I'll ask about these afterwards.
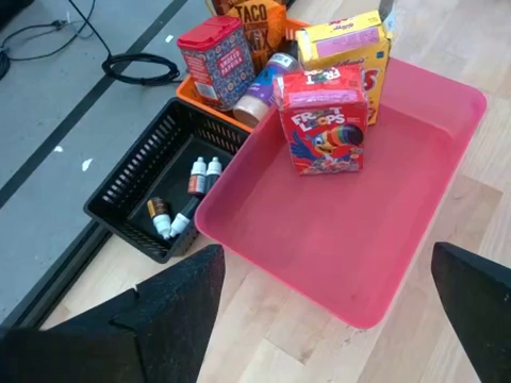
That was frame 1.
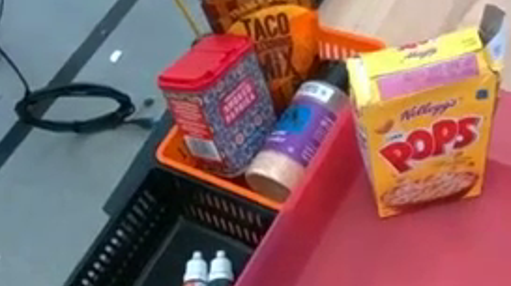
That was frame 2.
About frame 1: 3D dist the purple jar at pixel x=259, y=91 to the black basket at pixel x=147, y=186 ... 0.168 meters
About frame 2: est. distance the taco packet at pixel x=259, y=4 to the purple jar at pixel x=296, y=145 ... 0.102 meters
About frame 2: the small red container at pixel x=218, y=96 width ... 0.070 meters
